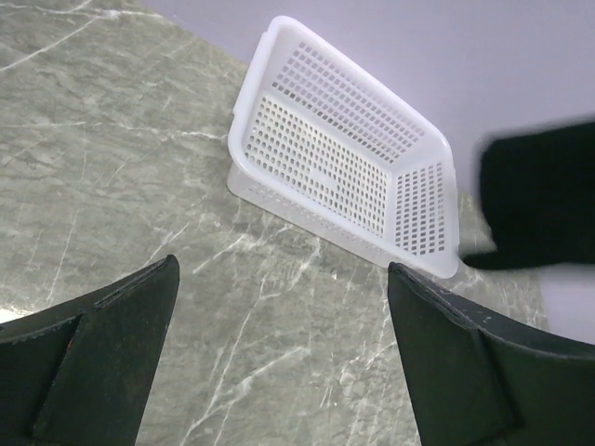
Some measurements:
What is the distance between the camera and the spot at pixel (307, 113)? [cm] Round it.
58
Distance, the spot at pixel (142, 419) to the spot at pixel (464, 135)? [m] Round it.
0.64
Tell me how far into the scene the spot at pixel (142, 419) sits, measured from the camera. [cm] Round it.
32
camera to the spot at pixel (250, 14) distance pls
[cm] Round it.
49
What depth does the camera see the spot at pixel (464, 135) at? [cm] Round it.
65
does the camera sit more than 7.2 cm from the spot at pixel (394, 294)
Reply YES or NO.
YES.
